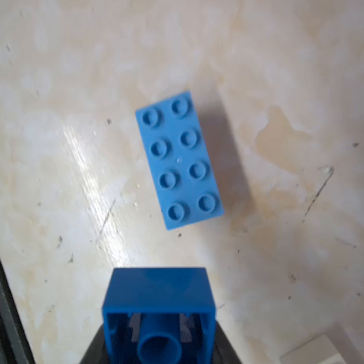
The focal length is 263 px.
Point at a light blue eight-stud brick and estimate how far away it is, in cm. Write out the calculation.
Position in the image: (180, 159)
Opposite edges: (150, 169), (207, 152)
Size in the image = √((207 − 150)² + (169 − 152)²) = 59 px
Actual size ≈ 3.1 cm
Depth = focal length × actual size / size in the image = 263 × 3.1 / 59 = 13.8 cm
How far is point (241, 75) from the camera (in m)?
0.168
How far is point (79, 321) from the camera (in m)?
0.186
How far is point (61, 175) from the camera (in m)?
0.188
